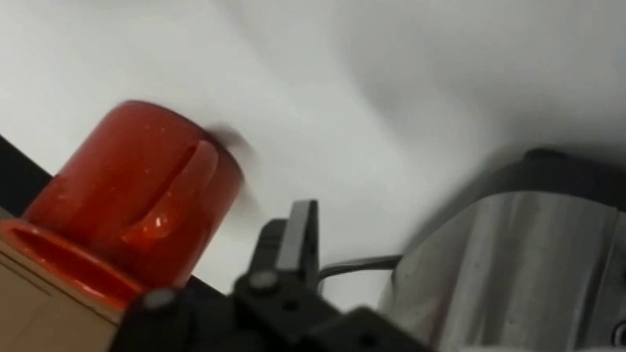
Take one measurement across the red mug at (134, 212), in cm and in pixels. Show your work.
True size: about 7.8 cm
Edges: (74, 154), (192, 269)
Size in pixels = sqrt((192 - 74)^2 + (269 - 154)^2) = 165 px
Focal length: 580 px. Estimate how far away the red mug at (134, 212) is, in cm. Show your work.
Distance = focal length * true size / size in pixels = 580 * 7.8 / 165 = 27.4 cm
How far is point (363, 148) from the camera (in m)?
0.244
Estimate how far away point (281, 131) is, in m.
0.259
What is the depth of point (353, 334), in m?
0.093
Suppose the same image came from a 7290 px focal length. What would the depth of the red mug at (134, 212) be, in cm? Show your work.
Distance = focal length * true size / size in pixels = 7290 * 7.8 / 165 = 344.6 cm
